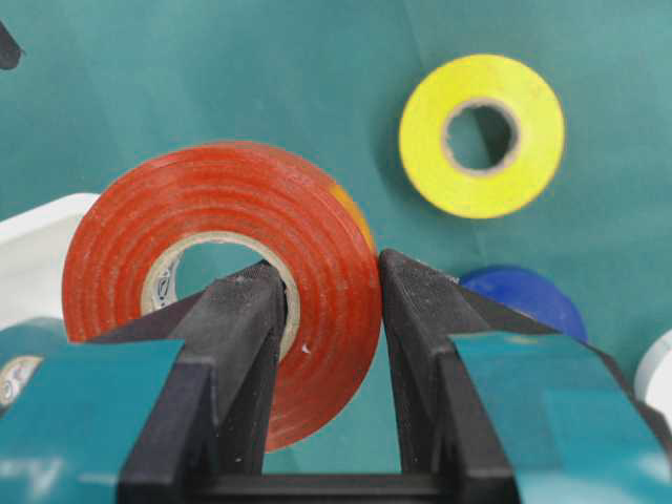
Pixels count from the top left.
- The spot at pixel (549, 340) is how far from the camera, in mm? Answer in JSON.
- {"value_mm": 91}
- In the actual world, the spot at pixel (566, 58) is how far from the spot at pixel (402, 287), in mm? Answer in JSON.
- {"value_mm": 242}
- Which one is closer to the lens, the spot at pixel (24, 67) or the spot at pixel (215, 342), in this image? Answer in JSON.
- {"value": "spot at pixel (215, 342)"}
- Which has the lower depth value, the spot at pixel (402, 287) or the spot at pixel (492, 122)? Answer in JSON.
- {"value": "spot at pixel (402, 287)"}
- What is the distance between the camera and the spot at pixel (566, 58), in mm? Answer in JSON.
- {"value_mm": 321}
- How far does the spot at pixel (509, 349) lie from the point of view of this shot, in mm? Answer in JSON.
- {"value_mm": 89}
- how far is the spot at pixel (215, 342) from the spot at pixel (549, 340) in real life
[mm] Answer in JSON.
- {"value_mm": 46}
